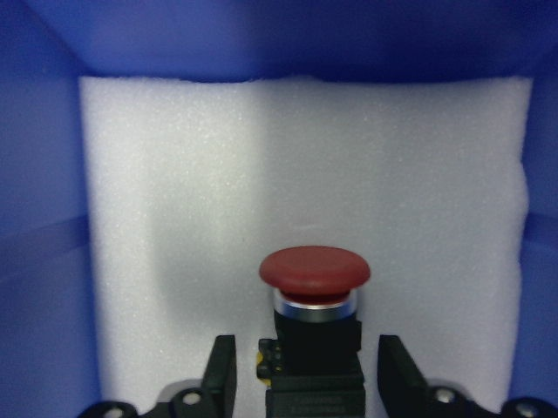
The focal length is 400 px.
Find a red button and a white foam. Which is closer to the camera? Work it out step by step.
Red button: pixel (299, 270), depth ≈ 13.4 cm
White foam: pixel (214, 178), depth ≈ 15.8 cm
Comparison: 13.4 < 15.8
Closer to the camera: red button
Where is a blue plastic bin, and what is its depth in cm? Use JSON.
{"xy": [55, 43], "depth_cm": 13.4}
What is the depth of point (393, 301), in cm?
16.5
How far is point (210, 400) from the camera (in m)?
0.108
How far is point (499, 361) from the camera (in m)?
0.167
